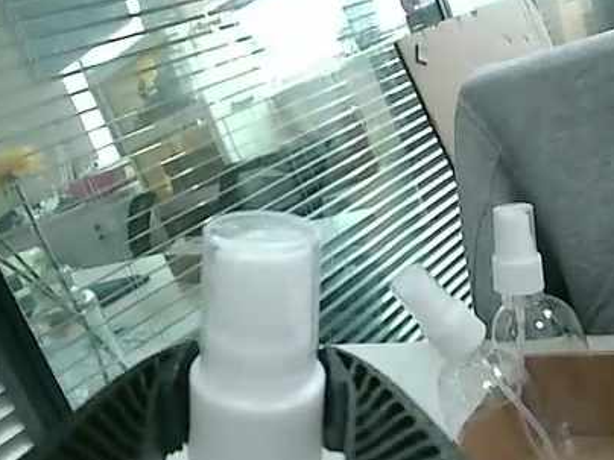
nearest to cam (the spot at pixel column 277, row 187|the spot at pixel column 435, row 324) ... the spot at pixel column 435, row 324
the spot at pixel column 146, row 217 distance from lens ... 33 inches
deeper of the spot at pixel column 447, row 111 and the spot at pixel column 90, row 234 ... the spot at pixel column 447, row 111
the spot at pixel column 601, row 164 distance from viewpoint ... 19 inches
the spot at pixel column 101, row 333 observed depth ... 31 inches
